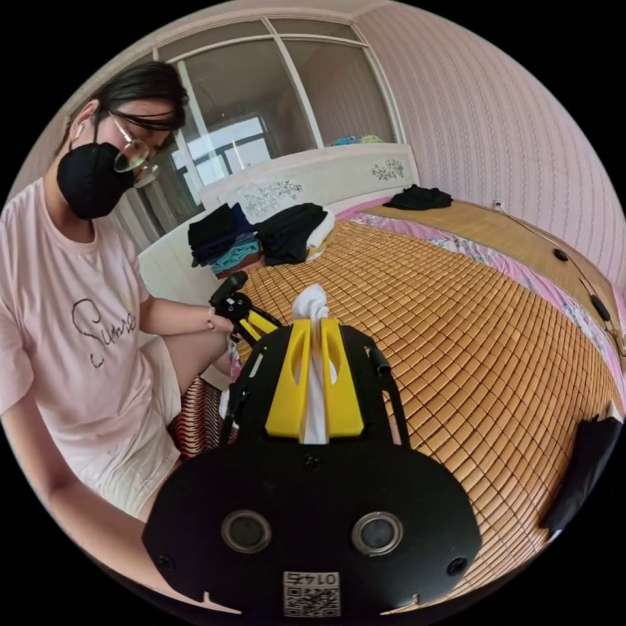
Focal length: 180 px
Q1. Is the bamboo mat located at <457, 326> less than 70 cm out from the lens?
a: Yes
b: No
A1. a

Q2. Which has the larger depth value, the headboard located at <313, 178> or the spot at <284, 229>?
a: the spot at <284, 229>
b: the headboard located at <313, 178>
A2. b

Q3. Estimate the camera's range to the black garment located at <290, 232>.
a: 469 cm
b: 71 cm
c: 133 cm
d: 250 cm
A3. b

Q4. Of the spot at <376, 297> and the spot at <433, 390>, which has the smaller depth?
a: the spot at <433, 390>
b: the spot at <376, 297>
A4. a

